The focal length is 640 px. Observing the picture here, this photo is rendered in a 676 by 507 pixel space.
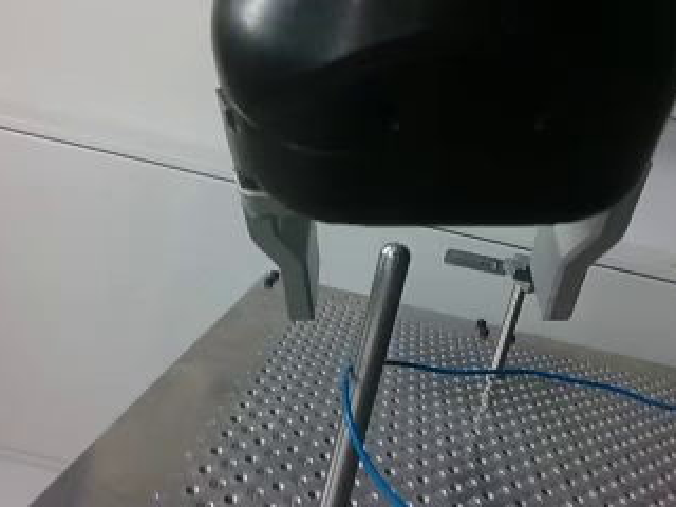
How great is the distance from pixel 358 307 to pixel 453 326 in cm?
10.6

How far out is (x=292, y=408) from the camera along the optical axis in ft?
1.428

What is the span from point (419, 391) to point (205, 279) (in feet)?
2.648

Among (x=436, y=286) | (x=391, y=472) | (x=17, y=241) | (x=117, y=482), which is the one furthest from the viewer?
(x=17, y=241)

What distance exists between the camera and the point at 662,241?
4.383 ft

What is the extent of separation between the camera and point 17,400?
4.402 ft

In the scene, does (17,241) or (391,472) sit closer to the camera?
(391,472)

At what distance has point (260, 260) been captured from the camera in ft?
3.999

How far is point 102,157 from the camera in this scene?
1206 mm

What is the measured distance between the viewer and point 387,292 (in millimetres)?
238

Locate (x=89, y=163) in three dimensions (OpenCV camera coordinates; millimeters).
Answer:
(-450, -163, 1211)

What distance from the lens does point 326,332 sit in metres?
0.591

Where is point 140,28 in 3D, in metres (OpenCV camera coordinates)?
(-0.407, -0.465, 1.381)

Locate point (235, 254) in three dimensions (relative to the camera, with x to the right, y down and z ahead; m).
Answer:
(-0.192, 0.002, 1.222)

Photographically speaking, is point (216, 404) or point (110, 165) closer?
point (216, 404)

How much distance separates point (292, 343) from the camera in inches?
21.48

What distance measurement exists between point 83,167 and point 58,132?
79mm

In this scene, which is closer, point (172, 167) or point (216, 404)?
point (216, 404)

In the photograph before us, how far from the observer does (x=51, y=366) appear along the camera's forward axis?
131.8 centimetres

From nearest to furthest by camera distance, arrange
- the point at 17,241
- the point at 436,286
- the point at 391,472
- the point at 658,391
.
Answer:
the point at 391,472, the point at 658,391, the point at 436,286, the point at 17,241

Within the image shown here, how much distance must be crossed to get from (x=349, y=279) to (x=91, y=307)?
0.505m

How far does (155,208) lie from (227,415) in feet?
2.862

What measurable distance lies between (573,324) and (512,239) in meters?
0.194
